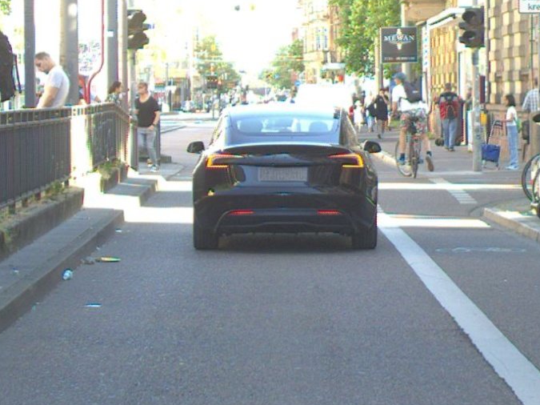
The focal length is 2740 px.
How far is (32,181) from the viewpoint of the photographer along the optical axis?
24853 millimetres

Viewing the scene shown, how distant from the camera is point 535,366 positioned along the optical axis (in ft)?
53.0

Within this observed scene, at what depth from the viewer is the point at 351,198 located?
1035 inches

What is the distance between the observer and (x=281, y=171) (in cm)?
2591

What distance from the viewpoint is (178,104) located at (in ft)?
167

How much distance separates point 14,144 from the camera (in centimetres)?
2332

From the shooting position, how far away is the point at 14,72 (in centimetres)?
2354

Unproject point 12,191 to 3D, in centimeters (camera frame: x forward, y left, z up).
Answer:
(2335, 219, 9)

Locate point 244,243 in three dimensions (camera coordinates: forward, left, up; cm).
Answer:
(2887, 27, -43)

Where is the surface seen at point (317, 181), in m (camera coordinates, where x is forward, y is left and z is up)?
(26.20, -0.45, 0.20)

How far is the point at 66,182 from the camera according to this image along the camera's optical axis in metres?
28.5

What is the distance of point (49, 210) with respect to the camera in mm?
26852

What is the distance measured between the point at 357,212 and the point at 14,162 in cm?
426

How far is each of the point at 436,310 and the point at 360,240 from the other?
19.8 feet
